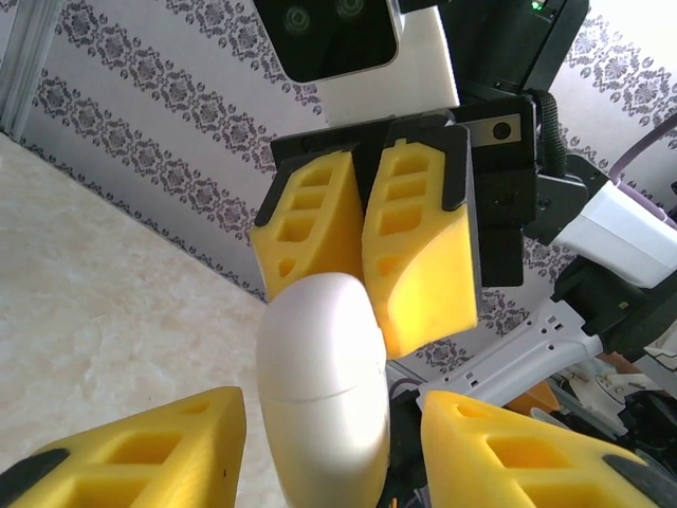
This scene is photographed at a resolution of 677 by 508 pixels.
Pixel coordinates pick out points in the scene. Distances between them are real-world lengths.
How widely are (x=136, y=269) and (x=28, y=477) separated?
60.1cm

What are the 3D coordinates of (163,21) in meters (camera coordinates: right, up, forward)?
(-0.262, 0.367, 0.641)

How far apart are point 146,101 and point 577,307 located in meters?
0.696

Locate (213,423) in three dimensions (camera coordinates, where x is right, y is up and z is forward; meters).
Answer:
(-0.020, -0.028, 0.070)

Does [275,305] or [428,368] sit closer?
[275,305]

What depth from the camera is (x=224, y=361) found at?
565 millimetres

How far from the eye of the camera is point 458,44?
0.634 feet

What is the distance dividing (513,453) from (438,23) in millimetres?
129

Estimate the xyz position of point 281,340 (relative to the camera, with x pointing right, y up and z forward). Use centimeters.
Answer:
(-0.8, -1.4, 7.0)

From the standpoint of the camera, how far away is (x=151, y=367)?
1.605 ft

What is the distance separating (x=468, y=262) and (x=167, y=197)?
2.411 feet

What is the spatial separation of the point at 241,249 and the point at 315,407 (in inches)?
28.57

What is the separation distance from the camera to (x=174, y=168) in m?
0.730

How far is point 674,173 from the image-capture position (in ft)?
2.098

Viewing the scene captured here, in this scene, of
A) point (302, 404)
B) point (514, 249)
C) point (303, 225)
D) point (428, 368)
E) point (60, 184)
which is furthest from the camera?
point (428, 368)

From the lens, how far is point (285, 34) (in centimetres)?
14.0

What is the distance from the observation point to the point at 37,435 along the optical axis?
1.195ft

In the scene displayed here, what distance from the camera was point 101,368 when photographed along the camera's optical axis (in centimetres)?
44.8

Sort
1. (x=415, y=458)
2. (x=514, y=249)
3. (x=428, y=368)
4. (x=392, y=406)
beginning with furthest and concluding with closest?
1. (x=428, y=368)
2. (x=392, y=406)
3. (x=415, y=458)
4. (x=514, y=249)

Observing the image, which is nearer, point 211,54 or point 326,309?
point 326,309

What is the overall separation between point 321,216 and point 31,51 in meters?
0.802

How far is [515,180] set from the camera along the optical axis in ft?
0.480

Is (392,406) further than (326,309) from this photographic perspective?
Yes
